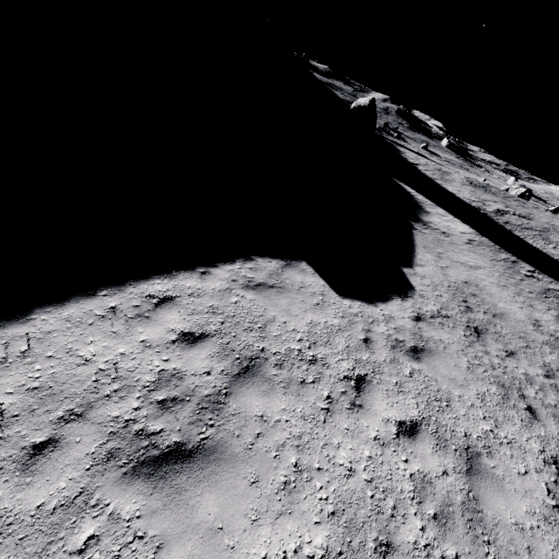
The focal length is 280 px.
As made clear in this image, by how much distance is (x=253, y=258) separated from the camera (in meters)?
7.86

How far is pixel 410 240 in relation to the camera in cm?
1398

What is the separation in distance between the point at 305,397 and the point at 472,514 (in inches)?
112

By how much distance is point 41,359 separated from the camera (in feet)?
12.9

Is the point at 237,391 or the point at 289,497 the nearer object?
the point at 289,497

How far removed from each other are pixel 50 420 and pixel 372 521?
4.20 meters

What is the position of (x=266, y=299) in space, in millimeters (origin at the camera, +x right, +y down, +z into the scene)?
(-299, 463, 6590)

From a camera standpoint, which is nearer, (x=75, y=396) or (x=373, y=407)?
(x=75, y=396)

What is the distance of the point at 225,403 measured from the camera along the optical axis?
4223 mm

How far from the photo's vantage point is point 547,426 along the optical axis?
6219 millimetres

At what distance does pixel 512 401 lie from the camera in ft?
21.5

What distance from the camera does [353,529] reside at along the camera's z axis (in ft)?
11.3

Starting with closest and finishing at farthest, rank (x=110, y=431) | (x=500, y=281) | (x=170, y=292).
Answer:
(x=110, y=431)
(x=170, y=292)
(x=500, y=281)

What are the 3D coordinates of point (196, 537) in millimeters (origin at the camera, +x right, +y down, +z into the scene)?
(-885, 2738, 2965)

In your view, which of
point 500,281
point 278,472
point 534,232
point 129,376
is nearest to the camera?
point 278,472

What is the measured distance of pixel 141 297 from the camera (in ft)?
17.6

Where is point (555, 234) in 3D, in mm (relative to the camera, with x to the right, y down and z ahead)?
(22115, -3598, 22359)

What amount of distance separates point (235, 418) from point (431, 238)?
1508 cm

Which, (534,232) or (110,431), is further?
(534,232)

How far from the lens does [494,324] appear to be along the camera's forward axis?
959 cm

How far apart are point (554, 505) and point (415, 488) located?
2719 millimetres

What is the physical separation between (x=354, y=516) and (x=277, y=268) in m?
5.53

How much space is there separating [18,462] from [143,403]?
128 centimetres
